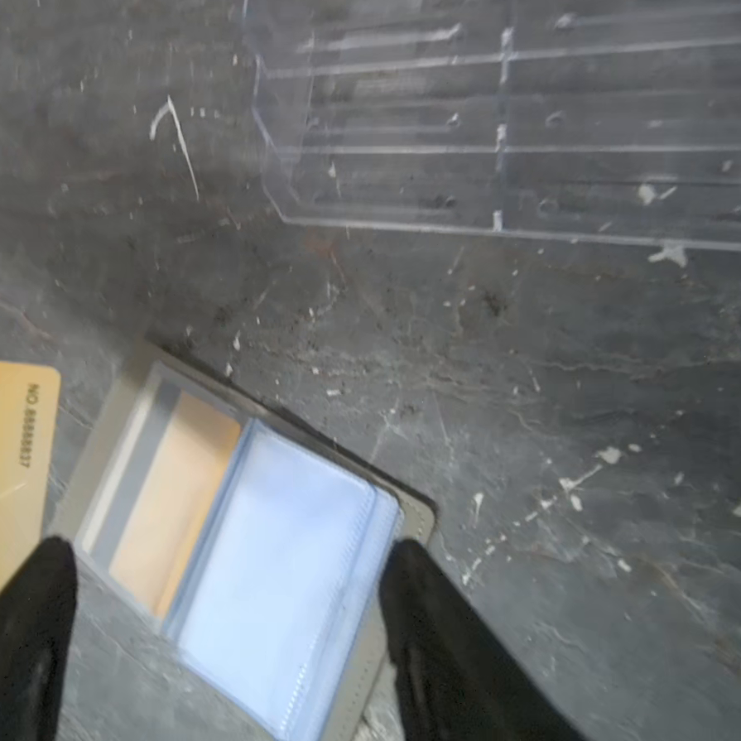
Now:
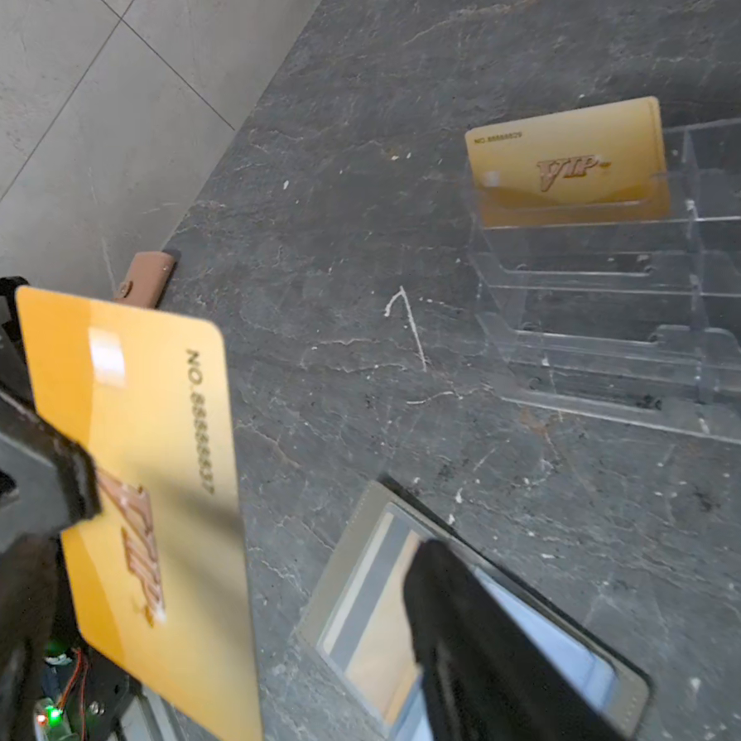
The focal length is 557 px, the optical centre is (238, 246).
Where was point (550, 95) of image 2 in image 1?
out of view
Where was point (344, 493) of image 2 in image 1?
[104, 360]
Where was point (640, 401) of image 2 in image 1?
[432, 202]
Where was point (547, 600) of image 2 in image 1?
[333, 442]
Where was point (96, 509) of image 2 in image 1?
moved
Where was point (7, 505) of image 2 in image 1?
moved
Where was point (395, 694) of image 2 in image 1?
[166, 583]
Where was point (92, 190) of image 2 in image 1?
out of view
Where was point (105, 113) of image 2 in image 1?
out of view
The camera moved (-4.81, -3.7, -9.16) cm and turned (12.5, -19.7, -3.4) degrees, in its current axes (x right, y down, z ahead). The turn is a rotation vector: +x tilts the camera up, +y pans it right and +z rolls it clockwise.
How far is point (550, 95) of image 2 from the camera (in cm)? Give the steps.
Match in image 1: out of view, so can't triangulate
Depth: about 42.5 cm
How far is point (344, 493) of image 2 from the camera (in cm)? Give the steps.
Match in image 1: (104, 360)
Lens distortion: small, but non-square pixels can throw off triangulation
Depth: about 38.8 cm
